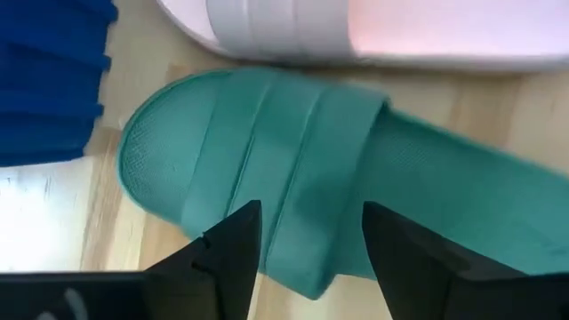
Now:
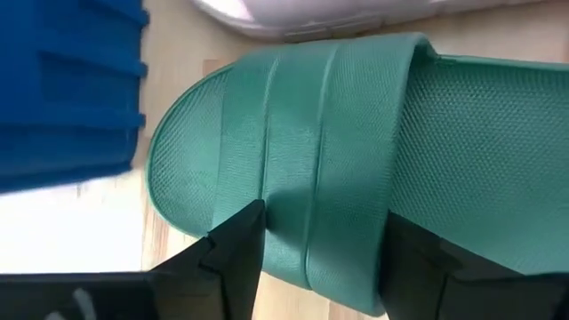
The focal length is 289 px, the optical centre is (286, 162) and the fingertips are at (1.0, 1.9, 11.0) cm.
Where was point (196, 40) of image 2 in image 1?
[163, 44]
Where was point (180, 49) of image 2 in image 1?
[146, 50]
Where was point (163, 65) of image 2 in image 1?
[126, 61]
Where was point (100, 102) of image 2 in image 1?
[60, 91]
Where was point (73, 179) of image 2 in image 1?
[23, 162]
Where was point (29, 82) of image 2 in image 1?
out of view
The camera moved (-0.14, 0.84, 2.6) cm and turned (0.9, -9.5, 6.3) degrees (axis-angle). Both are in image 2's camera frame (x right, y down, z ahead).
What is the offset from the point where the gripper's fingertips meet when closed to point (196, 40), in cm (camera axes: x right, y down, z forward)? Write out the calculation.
Same point in image 1: (163, 44)
Lens distortion: small
Corrected for the turn = (163, 44) rotated by (-0.9, 9.5, -6.3) degrees = (206, 67)
Parallax in y = 67 - 40 = 27 px
Pixels from centre = 67 - 162 = -95 px
Depth = (focal length * move down - pixels from centre * move ahead) / parallax = (289 * 0.84 - (-95) * 2.6) / 27 = (242.76 - (-247)) / 27 = 489.76 / 27 = 18.1 cm
Right of the camera = (x - centre x) * depth / focal length = (196 - 286) * 18.1 / 289 = -5.6 cm
Down from the camera = (y - centre y) * depth / focal length = (40 - 162) * 18.1 / 289 = -7.6 cm
From the fingertips = (right, down, depth) - fingertips = (-5.6, -7.6, 18.1) - (1.0, 1.9, 11.0) = (-6.6, -9.5, 7.1) cm
If I closed now, would that point be between the fingertips? no
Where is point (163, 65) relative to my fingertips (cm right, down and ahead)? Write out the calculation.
Same point in image 1: (126, 61)
Lens distortion: small
Corrected for the turn = (126, 61) rotated by (-0.9, 9.5, -6.3) degrees = (176, 88)
Parallax in y = 88 - 65 = 23 px
Pixels from centre = 88 - 162 = -74 px
Depth = (focal length * move down - pixels from centre * move ahead) / parallax = (289 * 0.84 - (-74) * 2.6) / 23 = (242.76 - (-192.4)) / 23 = 435.16 / 23 = 18.9 cm
Right of the camera ≈ -8.2 cm
Down from the camera ≈ -6.4 cm
From the fingertips = (right, down, depth) - fingertips = (-8.2, -6.4, 18.9) - (1.0, 1.9, 11.0) = (-9.2, -8.3, 7.9) cm
If I closed now, would that point be between the fingertips? no
